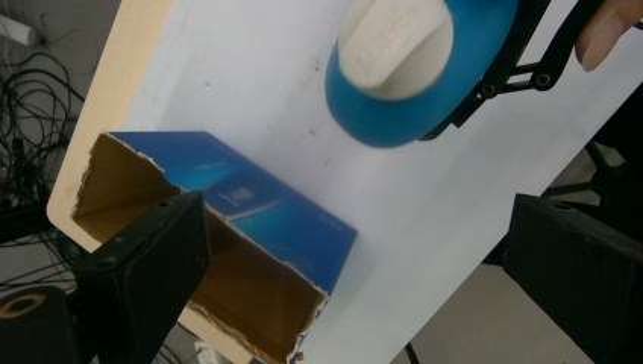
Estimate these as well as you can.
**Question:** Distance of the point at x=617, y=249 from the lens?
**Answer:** The camera sees the point at x=617, y=249 at a depth of 6.2 centimetres.

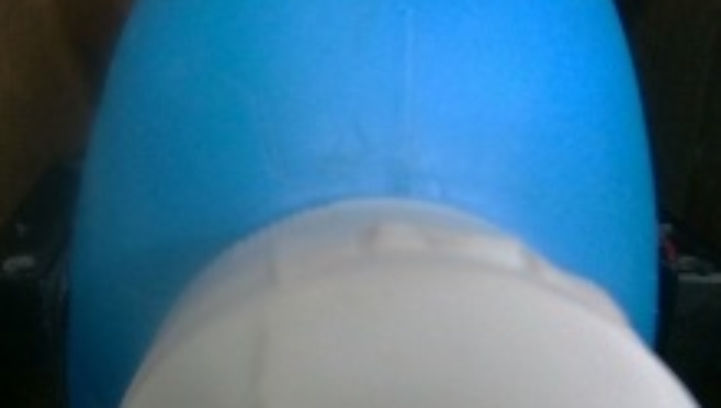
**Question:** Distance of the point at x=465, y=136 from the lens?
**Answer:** The camera sees the point at x=465, y=136 at a depth of 8.3 centimetres.

